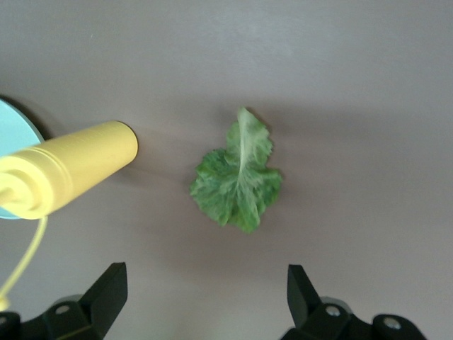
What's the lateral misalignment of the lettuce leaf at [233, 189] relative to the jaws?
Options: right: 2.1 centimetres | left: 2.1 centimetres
right: 2.1 centimetres
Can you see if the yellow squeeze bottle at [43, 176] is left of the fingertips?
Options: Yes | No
Yes
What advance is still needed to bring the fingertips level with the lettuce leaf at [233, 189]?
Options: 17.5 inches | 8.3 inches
8.3 inches
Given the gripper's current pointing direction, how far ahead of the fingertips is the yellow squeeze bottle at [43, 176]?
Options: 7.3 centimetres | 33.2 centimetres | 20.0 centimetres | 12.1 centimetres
7.3 centimetres
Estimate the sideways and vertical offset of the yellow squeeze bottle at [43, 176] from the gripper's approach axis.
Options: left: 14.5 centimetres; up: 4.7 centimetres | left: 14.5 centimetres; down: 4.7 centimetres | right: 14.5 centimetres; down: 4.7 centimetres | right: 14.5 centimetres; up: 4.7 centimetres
left: 14.5 centimetres; up: 4.7 centimetres
